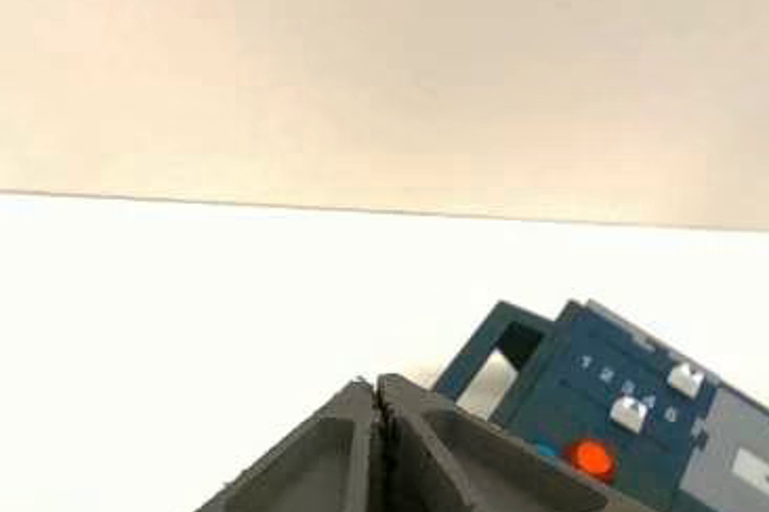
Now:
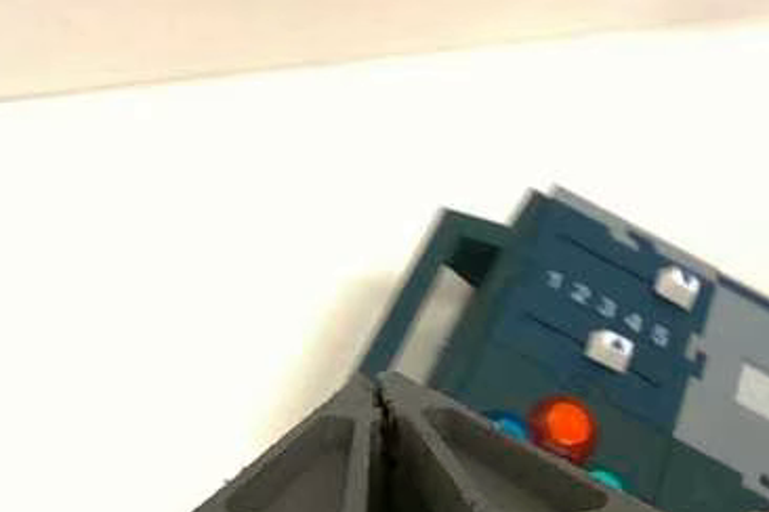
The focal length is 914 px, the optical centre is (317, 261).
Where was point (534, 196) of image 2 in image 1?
[573, 305]
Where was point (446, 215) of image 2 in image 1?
[500, 305]
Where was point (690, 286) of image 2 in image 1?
[695, 378]
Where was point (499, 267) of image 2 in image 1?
[539, 350]
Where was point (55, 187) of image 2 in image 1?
[187, 265]
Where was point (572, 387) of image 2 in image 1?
[597, 436]
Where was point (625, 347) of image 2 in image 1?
[640, 410]
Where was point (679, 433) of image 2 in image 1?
[684, 486]
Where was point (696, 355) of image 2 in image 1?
[700, 433]
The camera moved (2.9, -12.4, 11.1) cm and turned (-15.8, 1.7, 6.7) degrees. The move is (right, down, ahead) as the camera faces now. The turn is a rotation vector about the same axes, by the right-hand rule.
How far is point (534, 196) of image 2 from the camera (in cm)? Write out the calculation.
In image 1: (573, 305)
Lens distortion: small
With the camera's turn undone = (573, 305) rotated by (15.8, -1.7, -6.7) degrees = (539, 21)
Parallax in y = 21 - 196 = -175 px
Pixels from centre = 21 - 261 = -240 px
Depth = (focal length * move down - pixels from centre * move ahead) / parallax = (914 * (-12.4) - (-240) * 11.1) / (-175) = (-11333.6 - (-2664)) / (-175) = -8669.6 / (-175) = 49.5 cm
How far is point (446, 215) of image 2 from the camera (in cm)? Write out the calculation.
In image 1: (500, 305)
Lens distortion: small
With the camera's turn undone = (500, 305) rotated by (15.8, -1.7, -6.7) degrees = (466, 29)
Parallax in y = 29 - 215 = -186 px
Pixels from centre = 29 - 261 = -232 px
Depth = (focal length * move down - pixels from centre * move ahead) / parallax = (914 * (-12.4) - (-232) * 11.1) / (-186) = (-11333.6 - (-2575.2)) / (-186) = -8758.4 / (-186) = 47.1 cm
